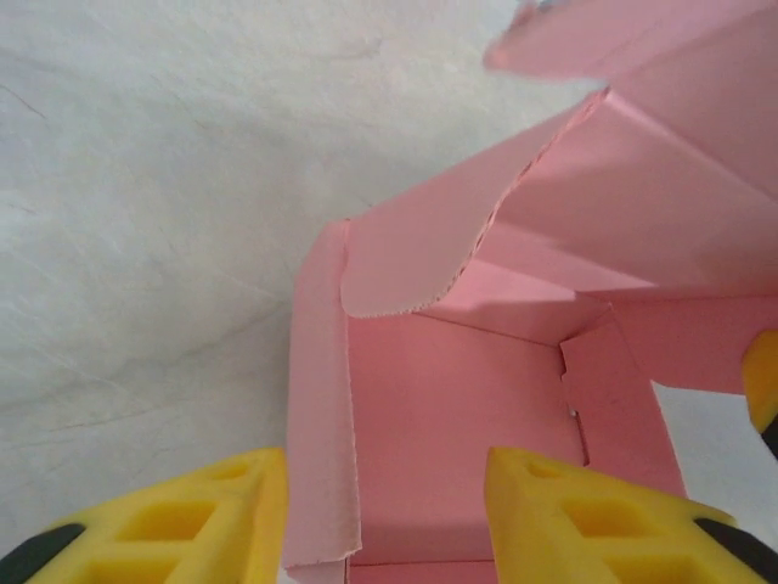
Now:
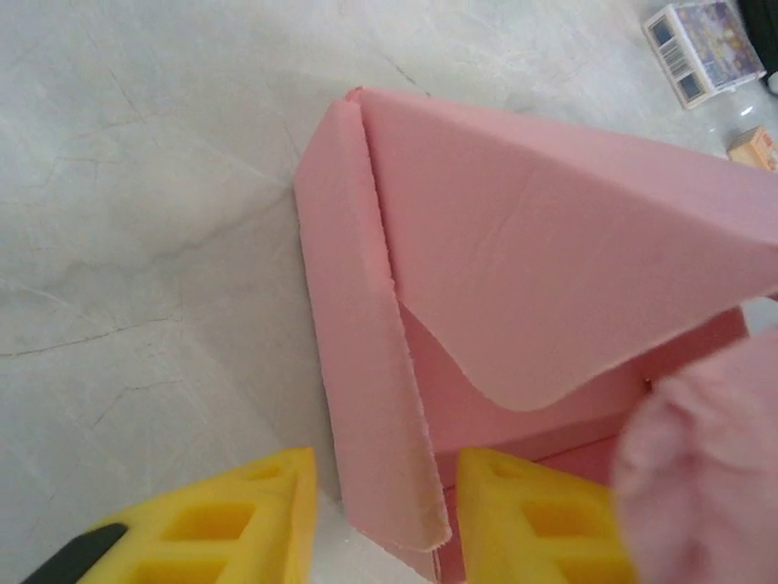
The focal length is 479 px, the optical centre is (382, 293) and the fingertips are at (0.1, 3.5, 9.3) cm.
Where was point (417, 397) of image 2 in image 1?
[352, 431]
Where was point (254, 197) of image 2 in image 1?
[257, 309]
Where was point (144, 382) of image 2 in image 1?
[172, 445]
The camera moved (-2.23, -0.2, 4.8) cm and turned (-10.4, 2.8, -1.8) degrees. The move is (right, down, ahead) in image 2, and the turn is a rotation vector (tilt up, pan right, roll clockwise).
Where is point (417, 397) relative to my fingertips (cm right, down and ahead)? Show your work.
In image 1: (352, 431)
Lens distortion: small
Corrected for the turn = (352, 431) rotated by (10.4, -2.8, 1.8) degrees = (327, 340)
Shift in x = 327 − 417 = -90 px
Pixels from centre = 327 − 382 = -55 px
Depth = (focal length × move right − pixels from centre × move ahead) ÷ shift = (479 × (-2.23) − (-55) × 4.8) ÷ (-90) = (-1068.17 − (-264)) ÷ (-90) = -804.17 ÷ (-90) = 8.9 cm
Right of the camera = (x − centre x) × depth ÷ focal length = (417 − 382) × 8.9 ÷ 479 = 0.7 cm
Down from the camera = (y − centre y) × depth ÷ focal length = (397 − 293) × 8.9 ÷ 479 = 1.9 cm
Offset = (right, down, depth) − fingertips = (0.7, 1.9, 8.9) − (0.1, 3.5, 9.3) = (0.6, -1.6, -0.4) cm
If I closed now, would that point be between the fingertips? maybe
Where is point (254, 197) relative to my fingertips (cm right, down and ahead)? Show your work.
In image 1: (257, 309)
Lens distortion: small
Corrected for the turn = (257, 309) rotated by (10.4, -2.8, 1.8) degrees = (231, 217)
Shift in x = 231 − 254 = -23 px
Pixels from centre = 231 − 382 = -151 px
Depth = (focal length × move right − pixels from centre × move ahead) ÷ shift = (479 × (-2.23) − (-151) × 4.8) ÷ (-23) = (-1068.17 − (-724.8)) ÷ (-23) = -343.37 ÷ (-23) = 14.9 cm
Right of the camera = (x − centre x) × depth ÷ focal length = (254 − 382) × 14.9 ÷ 479 = -4.0 cm
Down from the camera = (y − centre y) × depth ÷ focal length = (197 − 293) × 14.9 ÷ 479 = -3.0 cm
Offset = (right, down, depth) − fingertips = (-4.0, -3.0, 14.9) − (0.1, 3.5, 9.3) = (-4.1, -6.5, 5.6) cm
If I closed now, would that point be between the fingertips? no
